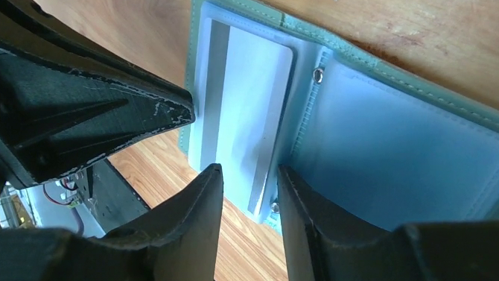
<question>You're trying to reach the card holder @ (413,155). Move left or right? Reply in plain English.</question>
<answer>Compared with the jaws, the card holder @ (413,155) is off to the right.</answer>
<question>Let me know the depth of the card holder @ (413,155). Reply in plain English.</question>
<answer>The depth at the card holder @ (413,155) is 102 mm.</answer>
